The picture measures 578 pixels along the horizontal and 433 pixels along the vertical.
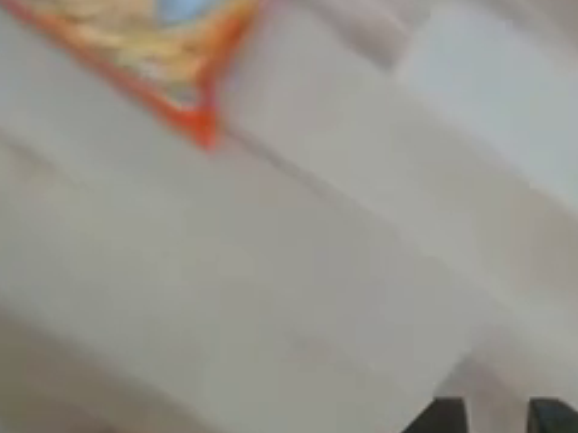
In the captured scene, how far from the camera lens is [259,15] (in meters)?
0.264

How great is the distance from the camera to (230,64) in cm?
26.5

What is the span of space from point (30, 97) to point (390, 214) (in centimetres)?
12.1

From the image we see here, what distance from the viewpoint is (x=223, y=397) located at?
280 millimetres

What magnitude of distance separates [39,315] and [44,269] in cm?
1.6

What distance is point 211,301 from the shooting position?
27.6cm

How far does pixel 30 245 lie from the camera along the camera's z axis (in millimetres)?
274

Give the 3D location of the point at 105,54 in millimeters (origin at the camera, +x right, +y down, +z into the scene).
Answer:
(-52, -46, 246)

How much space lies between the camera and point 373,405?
280 mm

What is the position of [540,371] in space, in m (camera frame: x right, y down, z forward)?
(0.094, 0.057, 0.277)

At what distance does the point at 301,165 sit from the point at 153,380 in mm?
91

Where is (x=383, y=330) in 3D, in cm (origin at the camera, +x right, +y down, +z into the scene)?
(3.4, 4.1, 27.6)

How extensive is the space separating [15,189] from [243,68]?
3.27 inches

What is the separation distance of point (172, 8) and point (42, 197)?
7.7 cm

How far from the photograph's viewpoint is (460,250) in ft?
0.892

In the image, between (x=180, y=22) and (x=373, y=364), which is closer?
(x=180, y=22)

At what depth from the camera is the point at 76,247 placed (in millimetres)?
274

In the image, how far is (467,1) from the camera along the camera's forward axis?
26.1cm

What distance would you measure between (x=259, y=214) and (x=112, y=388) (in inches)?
3.13

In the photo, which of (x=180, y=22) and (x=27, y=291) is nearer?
(x=180, y=22)
